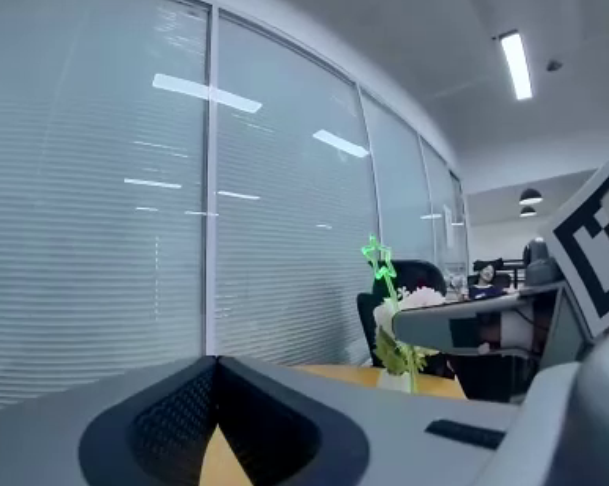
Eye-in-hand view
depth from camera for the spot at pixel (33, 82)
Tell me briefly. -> 329 mm from the camera.
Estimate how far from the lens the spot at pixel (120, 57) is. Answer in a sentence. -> Its depth is about 540 mm.
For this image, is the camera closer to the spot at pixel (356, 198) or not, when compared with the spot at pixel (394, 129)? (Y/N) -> Y
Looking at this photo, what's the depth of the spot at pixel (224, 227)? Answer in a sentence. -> The depth is 793 mm.
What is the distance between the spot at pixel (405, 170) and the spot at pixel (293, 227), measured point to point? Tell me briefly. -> ~1440 mm
